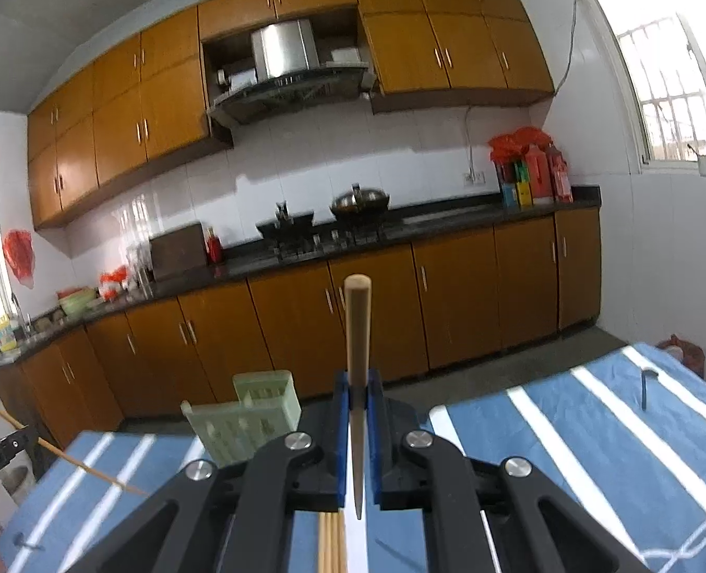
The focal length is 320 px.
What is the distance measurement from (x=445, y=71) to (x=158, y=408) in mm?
2539

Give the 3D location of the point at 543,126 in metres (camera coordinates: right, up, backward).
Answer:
(1.294, 1.115, -1.713)

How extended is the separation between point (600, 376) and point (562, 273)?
4.357 feet

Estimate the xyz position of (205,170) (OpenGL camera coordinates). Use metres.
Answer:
(-0.955, 0.758, -1.828)

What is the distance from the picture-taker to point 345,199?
1600mm

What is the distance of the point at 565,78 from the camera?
1.292 meters

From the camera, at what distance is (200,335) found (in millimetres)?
1467

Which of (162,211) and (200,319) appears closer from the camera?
(200,319)

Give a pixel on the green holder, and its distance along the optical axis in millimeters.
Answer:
[249,419], 312 millimeters

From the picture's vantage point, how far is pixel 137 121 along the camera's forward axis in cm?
136.2

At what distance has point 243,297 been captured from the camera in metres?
1.436

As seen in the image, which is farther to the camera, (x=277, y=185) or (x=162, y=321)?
(x=277, y=185)

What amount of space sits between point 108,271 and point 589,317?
131.99 inches

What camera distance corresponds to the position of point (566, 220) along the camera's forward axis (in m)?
1.420

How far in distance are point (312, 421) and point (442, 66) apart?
1.884m

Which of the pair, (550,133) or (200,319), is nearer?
(200,319)

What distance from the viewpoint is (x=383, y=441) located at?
0.080 m

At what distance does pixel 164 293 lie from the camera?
55.80 inches
